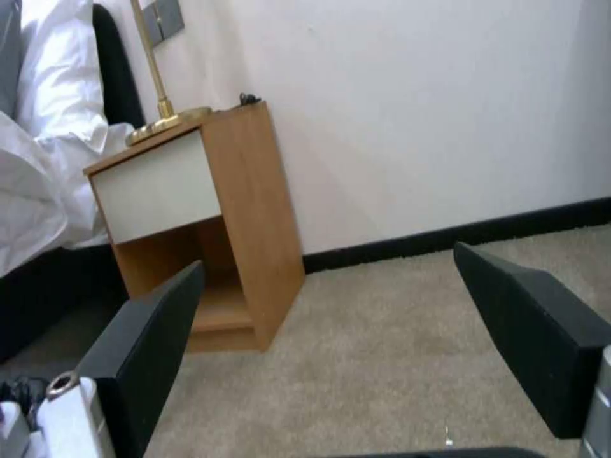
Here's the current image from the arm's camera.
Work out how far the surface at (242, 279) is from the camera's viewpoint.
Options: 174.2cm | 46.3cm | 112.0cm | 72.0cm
72.0cm
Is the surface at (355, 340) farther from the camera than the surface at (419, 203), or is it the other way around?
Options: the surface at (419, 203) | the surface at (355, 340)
the surface at (419, 203)
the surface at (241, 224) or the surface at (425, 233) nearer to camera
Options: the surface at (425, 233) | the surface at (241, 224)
the surface at (241, 224)
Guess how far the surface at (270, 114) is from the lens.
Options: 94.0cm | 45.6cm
94.0cm
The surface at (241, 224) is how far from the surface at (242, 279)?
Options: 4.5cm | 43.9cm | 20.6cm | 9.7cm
9.7cm
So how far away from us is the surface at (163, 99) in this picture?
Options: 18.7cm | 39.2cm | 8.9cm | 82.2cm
82.2cm
